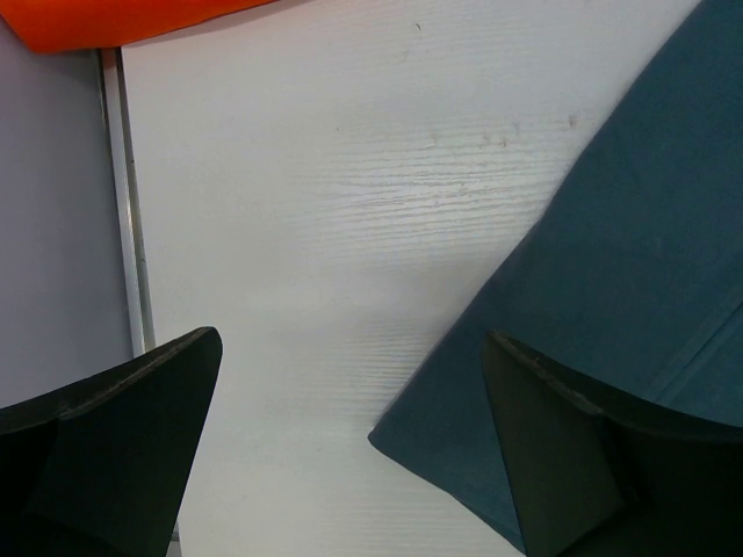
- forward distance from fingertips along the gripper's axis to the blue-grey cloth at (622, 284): 8 centimeters
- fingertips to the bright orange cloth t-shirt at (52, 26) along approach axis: 21 centimeters
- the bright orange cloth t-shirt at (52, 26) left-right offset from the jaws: left by 19 centimeters
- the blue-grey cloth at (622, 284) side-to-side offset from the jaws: right by 15 centimeters
